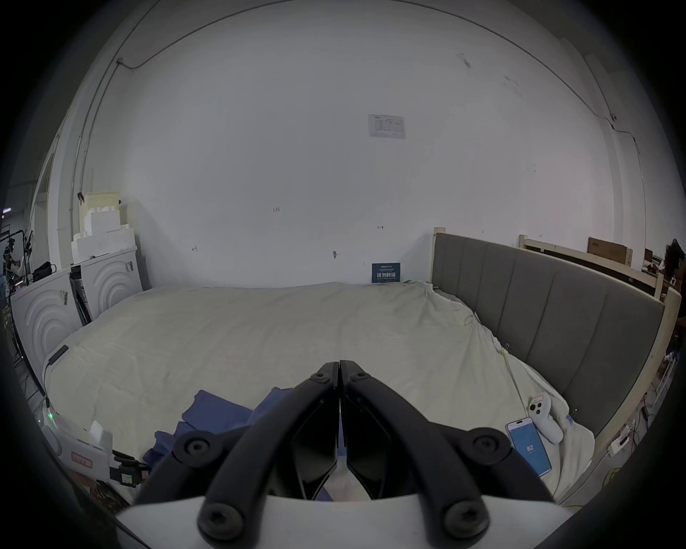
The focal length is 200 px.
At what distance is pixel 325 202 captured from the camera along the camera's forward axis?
3.697 feet

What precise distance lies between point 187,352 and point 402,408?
2.366ft

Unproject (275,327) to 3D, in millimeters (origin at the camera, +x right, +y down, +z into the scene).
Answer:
(-252, 193, 709)

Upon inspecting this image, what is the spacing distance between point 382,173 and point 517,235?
116.6 centimetres

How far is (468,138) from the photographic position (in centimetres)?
100.3

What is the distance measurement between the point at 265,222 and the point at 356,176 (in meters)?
0.61

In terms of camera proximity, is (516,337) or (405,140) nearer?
(516,337)

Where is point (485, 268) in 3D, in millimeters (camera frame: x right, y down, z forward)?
(516, -23, 621)

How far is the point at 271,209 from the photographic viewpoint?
3.697 ft

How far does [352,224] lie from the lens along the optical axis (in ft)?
3.82

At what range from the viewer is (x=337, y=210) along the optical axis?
3.745 ft

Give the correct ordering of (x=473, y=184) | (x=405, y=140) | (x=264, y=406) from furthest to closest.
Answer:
1. (x=473, y=184)
2. (x=405, y=140)
3. (x=264, y=406)

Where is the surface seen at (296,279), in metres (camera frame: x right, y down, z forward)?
(-0.295, 0.026, 1.239)

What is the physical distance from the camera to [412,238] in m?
1.19

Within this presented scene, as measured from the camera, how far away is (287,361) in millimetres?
526

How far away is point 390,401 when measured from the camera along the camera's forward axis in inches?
2.62

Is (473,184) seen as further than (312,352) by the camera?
Yes

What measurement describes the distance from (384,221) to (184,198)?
4.529 feet

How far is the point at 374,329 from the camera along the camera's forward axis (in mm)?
674

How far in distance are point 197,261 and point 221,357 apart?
1012mm

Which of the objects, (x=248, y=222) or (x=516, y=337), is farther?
(x=248, y=222)

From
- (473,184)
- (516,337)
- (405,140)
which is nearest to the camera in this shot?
(516,337)

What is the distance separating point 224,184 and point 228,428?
4.237ft
